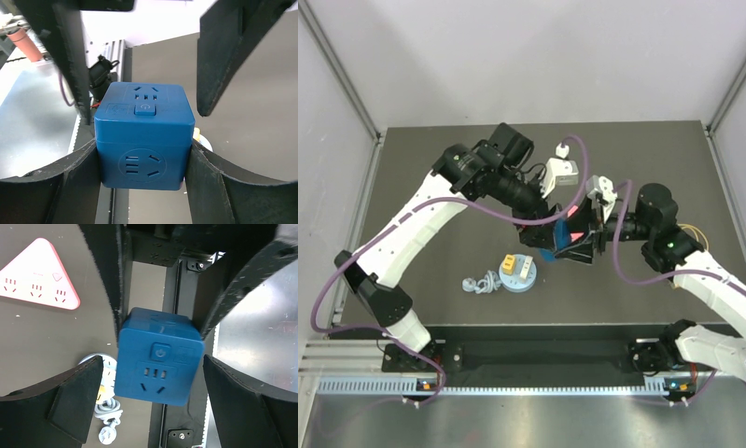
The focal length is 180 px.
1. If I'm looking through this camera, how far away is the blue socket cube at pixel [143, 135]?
10.5 centimeters
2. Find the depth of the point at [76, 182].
8.4 centimeters
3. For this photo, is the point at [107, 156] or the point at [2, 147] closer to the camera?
the point at [107, 156]
